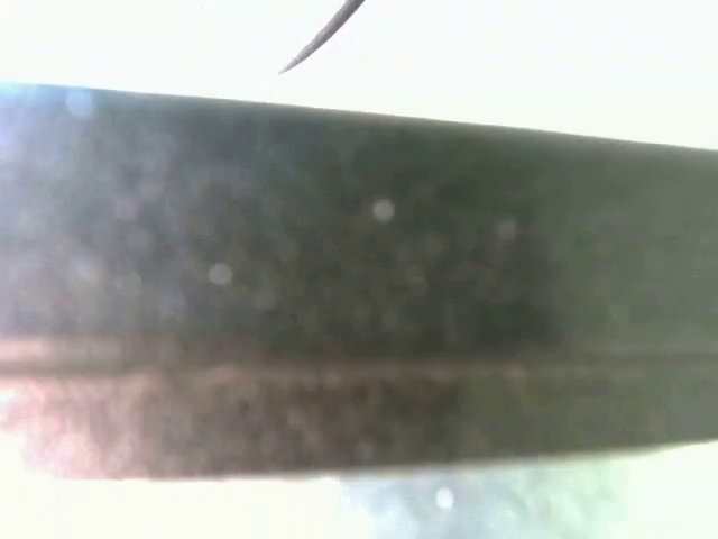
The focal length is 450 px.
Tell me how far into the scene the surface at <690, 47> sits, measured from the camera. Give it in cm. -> 23.4 cm.
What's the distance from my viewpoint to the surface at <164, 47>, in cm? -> 18.2 cm.
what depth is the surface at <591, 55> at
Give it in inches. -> 8.8 in.
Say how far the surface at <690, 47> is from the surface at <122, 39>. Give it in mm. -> 279 mm.
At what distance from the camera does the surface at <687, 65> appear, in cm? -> 23.4 cm.
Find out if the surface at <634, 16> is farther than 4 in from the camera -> Yes.
